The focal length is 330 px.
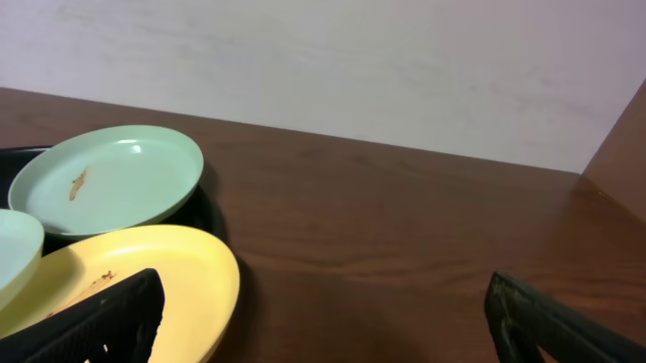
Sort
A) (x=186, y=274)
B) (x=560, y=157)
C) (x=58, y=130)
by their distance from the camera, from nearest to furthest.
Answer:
(x=186, y=274), (x=58, y=130), (x=560, y=157)

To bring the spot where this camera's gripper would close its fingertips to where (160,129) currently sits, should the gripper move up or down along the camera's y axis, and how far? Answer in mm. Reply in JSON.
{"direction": "up", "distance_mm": 98}

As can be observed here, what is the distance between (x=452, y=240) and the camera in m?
0.360

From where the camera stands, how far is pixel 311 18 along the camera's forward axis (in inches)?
19.09

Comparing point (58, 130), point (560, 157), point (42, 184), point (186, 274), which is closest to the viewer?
point (186, 274)

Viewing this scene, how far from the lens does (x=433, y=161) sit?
50.0cm

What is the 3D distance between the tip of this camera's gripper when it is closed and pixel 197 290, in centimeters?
16.4

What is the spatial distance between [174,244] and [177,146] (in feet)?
0.562

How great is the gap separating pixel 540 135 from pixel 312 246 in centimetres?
46.4

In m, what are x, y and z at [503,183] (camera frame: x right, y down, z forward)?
(0.268, 0.004, 0.476)

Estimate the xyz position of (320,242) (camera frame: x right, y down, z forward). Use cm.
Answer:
(0.0, 6.3, 33.0)

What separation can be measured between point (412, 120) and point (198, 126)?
34.7 centimetres

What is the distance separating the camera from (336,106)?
0.557 m

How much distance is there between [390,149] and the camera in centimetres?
51.3

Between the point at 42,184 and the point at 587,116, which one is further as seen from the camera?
the point at 587,116

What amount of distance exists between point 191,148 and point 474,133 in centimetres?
45.4

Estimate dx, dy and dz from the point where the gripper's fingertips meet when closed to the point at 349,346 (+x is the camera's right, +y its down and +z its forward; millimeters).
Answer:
(23, 90, 151)

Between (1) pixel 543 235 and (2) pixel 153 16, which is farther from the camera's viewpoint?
(2) pixel 153 16

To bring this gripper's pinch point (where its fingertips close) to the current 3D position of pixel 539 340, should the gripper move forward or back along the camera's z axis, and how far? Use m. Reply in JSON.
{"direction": "back", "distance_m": 0.022}

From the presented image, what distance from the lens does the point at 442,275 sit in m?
0.315

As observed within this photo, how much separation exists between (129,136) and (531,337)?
441 mm

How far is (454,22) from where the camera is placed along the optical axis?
469mm

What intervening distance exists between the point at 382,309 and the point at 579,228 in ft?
1.020

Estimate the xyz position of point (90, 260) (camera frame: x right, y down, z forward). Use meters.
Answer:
(-0.178, 0.063, 0.252)

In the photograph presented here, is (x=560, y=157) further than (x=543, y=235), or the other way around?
(x=560, y=157)

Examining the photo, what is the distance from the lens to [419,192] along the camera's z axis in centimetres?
42.8

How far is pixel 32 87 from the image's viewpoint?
58.2 cm
